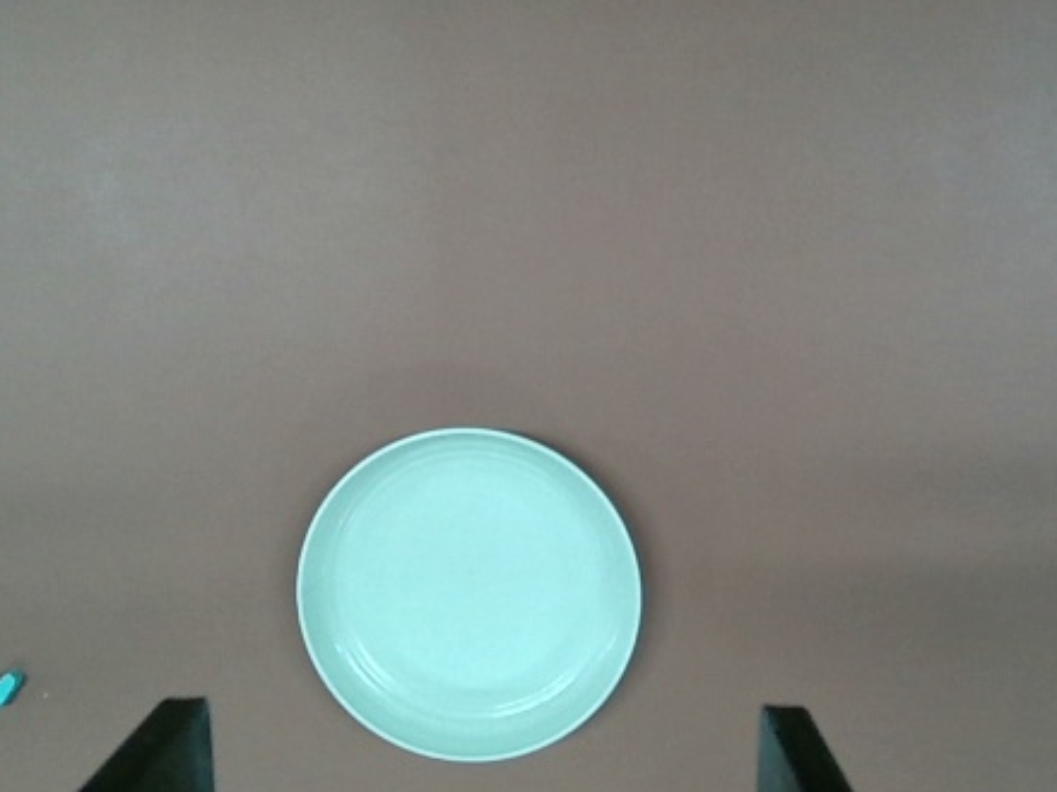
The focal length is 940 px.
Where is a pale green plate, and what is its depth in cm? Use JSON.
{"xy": [465, 569], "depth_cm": 55.6}
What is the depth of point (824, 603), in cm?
55.0
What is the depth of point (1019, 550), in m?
0.54
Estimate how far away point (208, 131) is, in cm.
54.0
